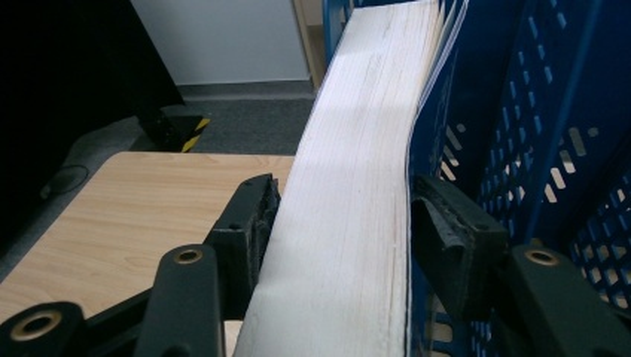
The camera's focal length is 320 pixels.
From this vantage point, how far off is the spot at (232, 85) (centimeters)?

Around 166.1 centimeters.

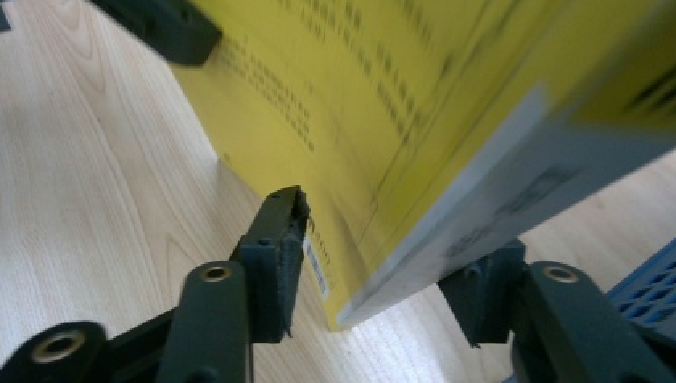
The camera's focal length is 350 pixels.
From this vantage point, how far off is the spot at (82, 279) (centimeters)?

Around 20.8 centimeters.

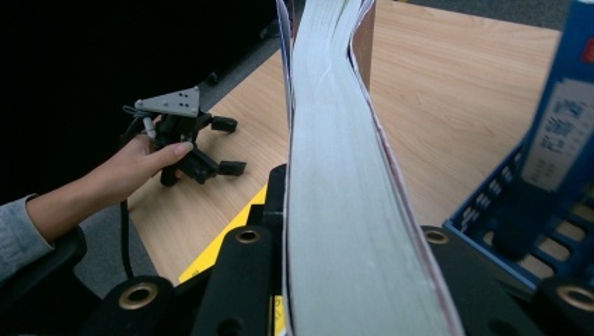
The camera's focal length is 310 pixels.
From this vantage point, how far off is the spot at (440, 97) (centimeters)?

Around 40.5 centimeters.

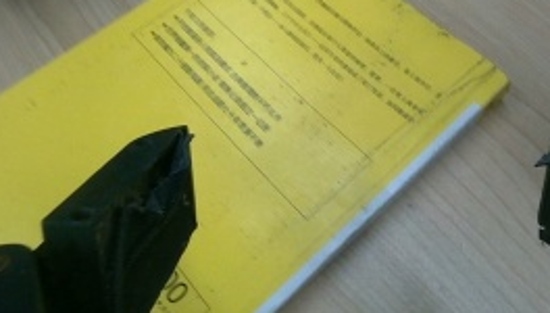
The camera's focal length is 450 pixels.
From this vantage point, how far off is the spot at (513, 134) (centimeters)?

Around 18.2 centimeters.

